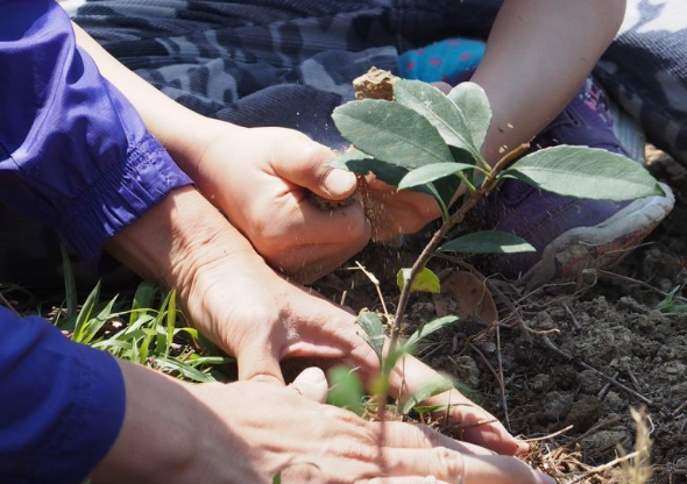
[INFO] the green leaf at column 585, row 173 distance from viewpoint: 649 millimeters
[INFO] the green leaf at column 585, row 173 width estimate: 22 millimeters
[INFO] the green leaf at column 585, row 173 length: 70 millimeters
